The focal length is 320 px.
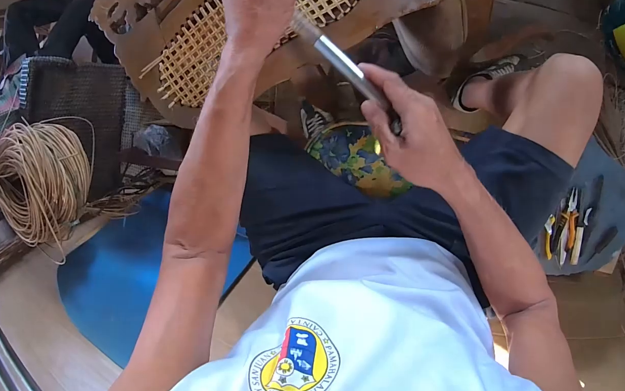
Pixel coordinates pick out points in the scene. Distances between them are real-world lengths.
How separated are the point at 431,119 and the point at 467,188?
80 millimetres

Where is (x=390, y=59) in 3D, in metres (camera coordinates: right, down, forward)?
(0.223, -0.371, 0.798)

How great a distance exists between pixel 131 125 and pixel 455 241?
123.9 cm

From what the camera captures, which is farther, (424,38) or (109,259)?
(109,259)

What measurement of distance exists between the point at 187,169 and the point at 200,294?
12.7 cm

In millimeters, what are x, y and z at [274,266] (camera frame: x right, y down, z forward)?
(-59, 112, 482)

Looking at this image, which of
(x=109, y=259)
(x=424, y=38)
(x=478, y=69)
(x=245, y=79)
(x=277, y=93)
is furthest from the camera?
(x=277, y=93)

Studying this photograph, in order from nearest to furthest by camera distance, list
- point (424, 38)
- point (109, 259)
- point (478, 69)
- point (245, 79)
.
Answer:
point (245, 79), point (424, 38), point (478, 69), point (109, 259)

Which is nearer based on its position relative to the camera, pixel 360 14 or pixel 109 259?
pixel 360 14

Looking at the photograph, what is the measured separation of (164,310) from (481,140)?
479mm

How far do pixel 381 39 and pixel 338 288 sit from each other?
735mm

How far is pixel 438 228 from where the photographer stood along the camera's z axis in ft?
1.408

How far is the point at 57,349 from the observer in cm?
47.1

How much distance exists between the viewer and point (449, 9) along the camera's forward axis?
0.367 meters

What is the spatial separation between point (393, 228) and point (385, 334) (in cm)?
20.6

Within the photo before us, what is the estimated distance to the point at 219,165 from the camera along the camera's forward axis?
0.304 m

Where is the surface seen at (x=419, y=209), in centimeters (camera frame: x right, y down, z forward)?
(15.9, 2.3, 45.0)

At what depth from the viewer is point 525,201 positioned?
0.347 metres

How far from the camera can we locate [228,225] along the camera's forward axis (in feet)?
1.105

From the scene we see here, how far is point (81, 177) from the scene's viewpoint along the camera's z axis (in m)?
0.562

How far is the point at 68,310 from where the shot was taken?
1.941 feet

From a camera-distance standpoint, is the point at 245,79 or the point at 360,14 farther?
the point at 360,14

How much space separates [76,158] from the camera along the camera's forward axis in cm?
54.9
